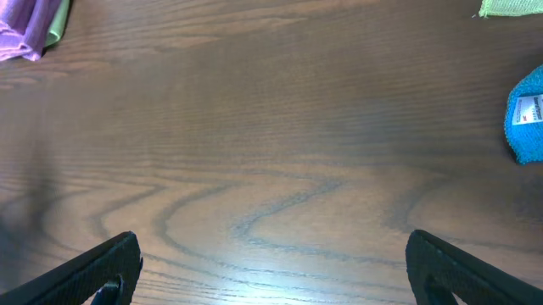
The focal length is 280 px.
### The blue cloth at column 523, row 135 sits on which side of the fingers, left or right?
right

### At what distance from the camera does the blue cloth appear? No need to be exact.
203 mm

